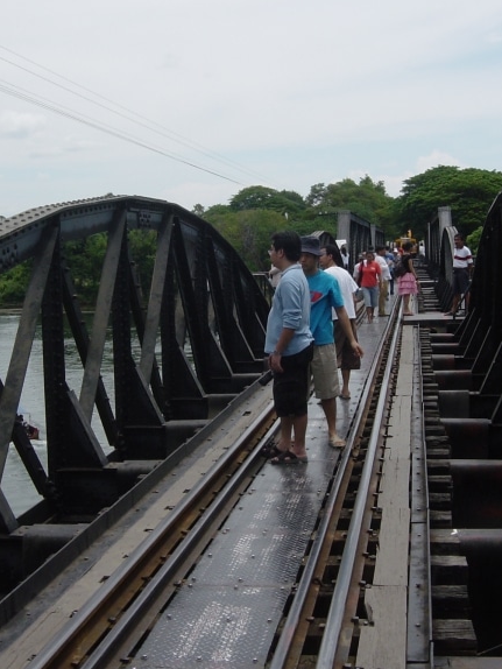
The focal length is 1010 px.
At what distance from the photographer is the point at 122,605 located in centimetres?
535

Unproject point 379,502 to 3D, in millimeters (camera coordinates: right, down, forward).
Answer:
(883, 1160, 7015)

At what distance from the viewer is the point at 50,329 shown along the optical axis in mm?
8445

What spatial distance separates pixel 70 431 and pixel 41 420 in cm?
2521

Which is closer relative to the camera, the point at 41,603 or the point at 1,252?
the point at 41,603

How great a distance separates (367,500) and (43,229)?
347cm

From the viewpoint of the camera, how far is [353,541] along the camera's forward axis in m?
6.06

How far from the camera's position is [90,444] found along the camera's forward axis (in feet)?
28.0

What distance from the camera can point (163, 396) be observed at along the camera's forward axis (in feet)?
42.1

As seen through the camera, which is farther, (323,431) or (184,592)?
(323,431)

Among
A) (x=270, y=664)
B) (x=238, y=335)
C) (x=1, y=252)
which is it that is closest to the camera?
(x=270, y=664)

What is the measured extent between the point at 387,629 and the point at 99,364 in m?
4.70

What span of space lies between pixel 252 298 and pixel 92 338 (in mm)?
8523

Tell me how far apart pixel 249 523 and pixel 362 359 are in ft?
26.3

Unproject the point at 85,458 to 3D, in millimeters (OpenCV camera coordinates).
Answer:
(-1414, 1060, 8652)

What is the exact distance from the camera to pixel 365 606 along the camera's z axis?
5.20 m

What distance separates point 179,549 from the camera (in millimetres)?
6059

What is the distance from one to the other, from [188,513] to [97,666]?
7.76 ft

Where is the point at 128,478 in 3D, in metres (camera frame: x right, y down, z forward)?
(-1.03, 1.21, 8.54)

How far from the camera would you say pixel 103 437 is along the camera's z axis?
99.4ft

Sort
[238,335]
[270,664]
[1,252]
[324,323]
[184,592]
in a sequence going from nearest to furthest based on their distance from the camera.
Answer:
[270,664] → [184,592] → [1,252] → [324,323] → [238,335]

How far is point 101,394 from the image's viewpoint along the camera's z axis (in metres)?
9.64

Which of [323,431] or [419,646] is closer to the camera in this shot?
[419,646]
